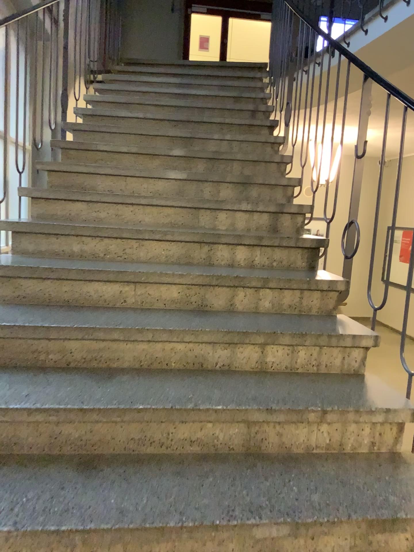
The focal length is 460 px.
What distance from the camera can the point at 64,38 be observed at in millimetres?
3404

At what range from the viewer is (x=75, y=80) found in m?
3.51

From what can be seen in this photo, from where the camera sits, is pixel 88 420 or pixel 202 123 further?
pixel 202 123

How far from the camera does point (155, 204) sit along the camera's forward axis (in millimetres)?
2592

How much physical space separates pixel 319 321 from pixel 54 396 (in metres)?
1.10

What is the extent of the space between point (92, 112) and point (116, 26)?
1.68m

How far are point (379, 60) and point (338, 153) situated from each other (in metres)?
1.94

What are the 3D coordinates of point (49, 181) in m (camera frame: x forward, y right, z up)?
(2.75, -0.94, 0.53)

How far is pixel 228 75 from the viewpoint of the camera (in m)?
4.77

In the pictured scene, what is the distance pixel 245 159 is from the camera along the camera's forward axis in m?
3.15

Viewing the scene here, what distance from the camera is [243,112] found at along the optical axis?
3887 mm

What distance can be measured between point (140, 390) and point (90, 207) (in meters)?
1.35

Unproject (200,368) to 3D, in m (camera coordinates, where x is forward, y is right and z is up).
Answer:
(1.74, -0.02, -0.38)

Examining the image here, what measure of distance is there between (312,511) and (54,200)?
2.08m

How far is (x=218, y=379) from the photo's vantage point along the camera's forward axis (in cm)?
164

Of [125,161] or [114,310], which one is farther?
[125,161]

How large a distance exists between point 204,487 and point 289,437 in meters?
0.35

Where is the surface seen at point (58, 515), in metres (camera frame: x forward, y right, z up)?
(1.13, -0.37, -0.61)

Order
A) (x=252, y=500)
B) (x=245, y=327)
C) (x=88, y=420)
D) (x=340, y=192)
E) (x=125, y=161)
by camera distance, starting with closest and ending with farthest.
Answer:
(x=252, y=500)
(x=88, y=420)
(x=245, y=327)
(x=340, y=192)
(x=125, y=161)

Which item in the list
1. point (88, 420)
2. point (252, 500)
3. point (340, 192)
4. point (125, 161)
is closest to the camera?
point (252, 500)

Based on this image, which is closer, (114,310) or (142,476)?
(142,476)

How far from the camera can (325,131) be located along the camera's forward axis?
2551mm

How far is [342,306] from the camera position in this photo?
2.07m
